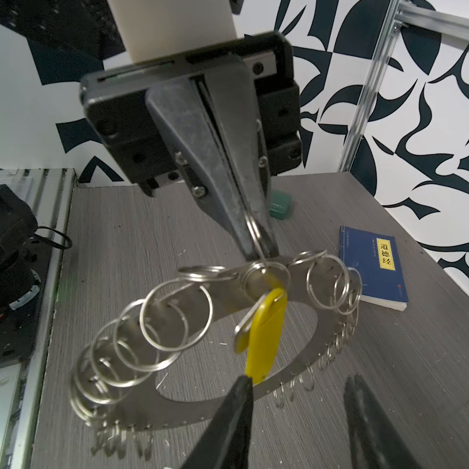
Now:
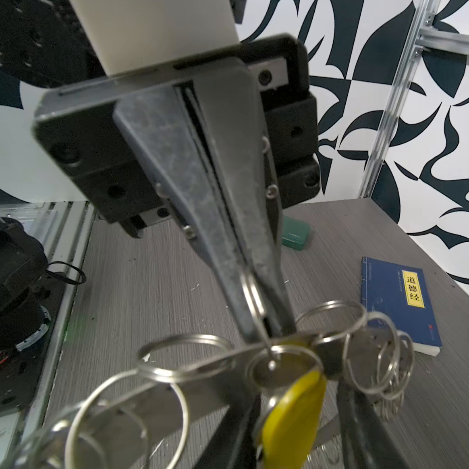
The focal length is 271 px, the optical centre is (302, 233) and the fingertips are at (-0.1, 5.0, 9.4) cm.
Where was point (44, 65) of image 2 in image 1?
[58, 30]
